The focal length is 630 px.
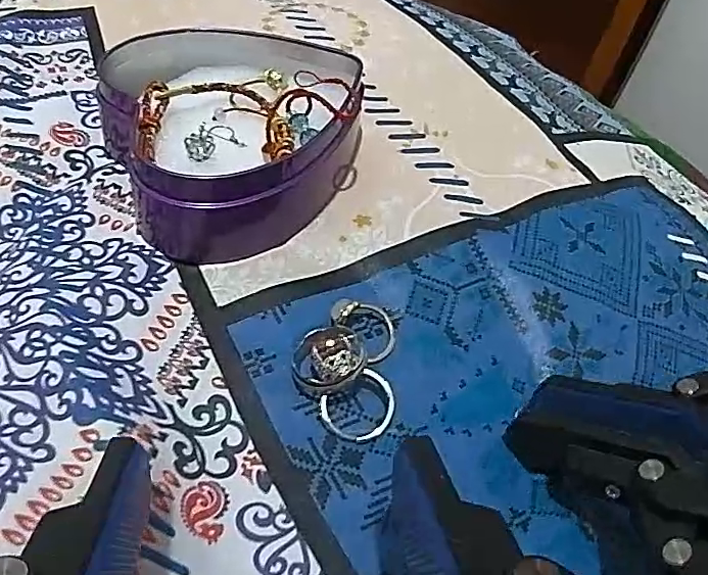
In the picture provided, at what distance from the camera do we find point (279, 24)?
29.5 cm

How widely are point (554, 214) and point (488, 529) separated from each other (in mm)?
162

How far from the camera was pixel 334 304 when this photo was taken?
194mm

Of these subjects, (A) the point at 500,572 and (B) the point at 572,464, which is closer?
(A) the point at 500,572

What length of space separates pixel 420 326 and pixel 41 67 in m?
0.200

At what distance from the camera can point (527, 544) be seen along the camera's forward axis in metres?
0.154

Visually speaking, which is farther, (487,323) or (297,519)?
(487,323)

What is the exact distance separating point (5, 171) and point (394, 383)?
16.0cm

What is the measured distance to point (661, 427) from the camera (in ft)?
0.523

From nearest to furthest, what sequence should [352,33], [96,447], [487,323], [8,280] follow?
[96,447] → [8,280] → [487,323] → [352,33]

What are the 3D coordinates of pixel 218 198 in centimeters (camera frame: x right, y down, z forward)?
(-4.0, -2.6, 18.1)

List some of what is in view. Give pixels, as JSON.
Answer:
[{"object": "purple heart-shaped tin", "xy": [242, 170]}]

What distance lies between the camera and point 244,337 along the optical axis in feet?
0.602

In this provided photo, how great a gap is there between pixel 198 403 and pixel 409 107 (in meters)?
0.162

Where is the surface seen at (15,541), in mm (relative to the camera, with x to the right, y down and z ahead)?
(-70, 54, 110)

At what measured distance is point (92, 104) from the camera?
9.56 inches

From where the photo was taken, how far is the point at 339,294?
197 mm

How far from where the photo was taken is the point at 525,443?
0.563 feet
